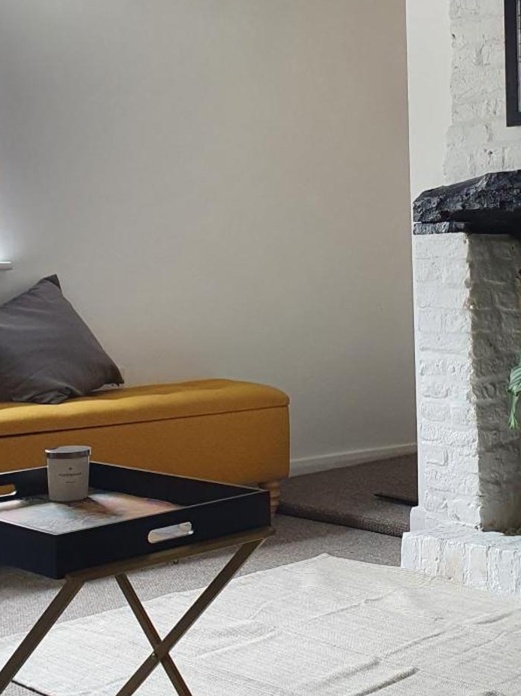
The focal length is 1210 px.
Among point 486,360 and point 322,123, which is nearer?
point 486,360

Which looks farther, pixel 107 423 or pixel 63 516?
pixel 107 423

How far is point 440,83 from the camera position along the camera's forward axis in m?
4.64

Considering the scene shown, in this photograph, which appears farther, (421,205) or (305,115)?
(305,115)

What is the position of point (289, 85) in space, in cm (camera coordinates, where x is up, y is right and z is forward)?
(133, 14, 604)

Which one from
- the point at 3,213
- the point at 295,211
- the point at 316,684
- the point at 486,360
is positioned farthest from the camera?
the point at 295,211

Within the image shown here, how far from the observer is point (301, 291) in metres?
6.14

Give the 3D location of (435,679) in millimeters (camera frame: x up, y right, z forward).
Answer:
(-836, 449, 3164)

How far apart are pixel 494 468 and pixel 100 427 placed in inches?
58.3

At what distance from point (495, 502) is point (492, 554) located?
322 millimetres

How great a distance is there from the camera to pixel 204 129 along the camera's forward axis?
5750 mm

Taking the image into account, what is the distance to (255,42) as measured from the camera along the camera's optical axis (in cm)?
590

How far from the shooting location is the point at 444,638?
3.50m

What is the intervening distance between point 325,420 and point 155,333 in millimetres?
1104

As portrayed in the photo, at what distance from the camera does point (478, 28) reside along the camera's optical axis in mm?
4302

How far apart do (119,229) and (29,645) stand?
348cm

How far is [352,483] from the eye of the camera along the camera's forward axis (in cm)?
574

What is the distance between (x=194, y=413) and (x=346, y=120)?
209 centimetres

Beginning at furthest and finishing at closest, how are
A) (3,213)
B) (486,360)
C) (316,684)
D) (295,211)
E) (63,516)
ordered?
(295,211)
(3,213)
(486,360)
(316,684)
(63,516)

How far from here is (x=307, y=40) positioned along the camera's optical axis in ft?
20.0

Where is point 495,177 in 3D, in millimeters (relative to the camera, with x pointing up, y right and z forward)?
(588, 814, 4103)

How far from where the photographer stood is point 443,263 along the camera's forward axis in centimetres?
435

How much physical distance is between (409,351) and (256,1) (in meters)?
2.06
